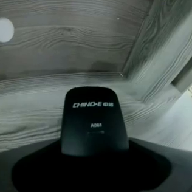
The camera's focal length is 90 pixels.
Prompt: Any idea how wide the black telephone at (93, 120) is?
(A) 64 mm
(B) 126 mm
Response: (A)

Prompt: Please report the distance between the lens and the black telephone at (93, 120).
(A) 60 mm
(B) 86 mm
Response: (B)

